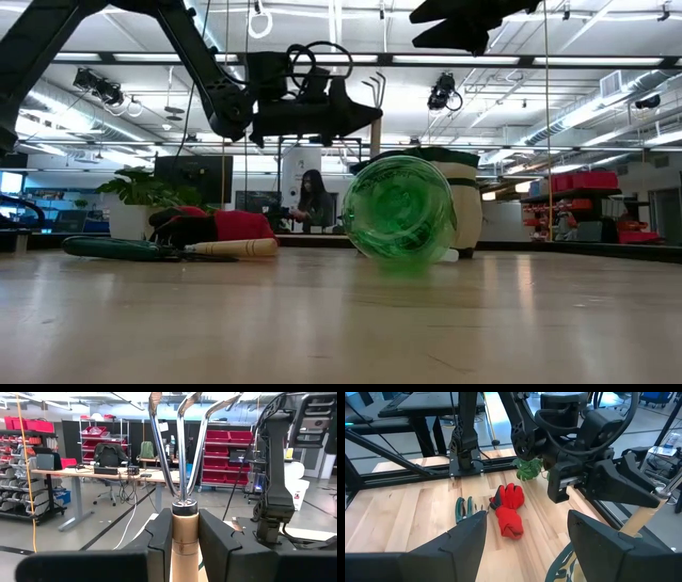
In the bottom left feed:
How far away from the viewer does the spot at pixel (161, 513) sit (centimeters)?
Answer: 9.9
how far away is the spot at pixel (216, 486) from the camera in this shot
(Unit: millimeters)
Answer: 4405
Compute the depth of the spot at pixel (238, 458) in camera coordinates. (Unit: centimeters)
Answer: 412.0
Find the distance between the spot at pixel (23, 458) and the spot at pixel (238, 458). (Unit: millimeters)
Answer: 4045
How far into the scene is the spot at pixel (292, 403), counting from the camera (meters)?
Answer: 0.392
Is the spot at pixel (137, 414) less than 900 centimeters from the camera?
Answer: yep
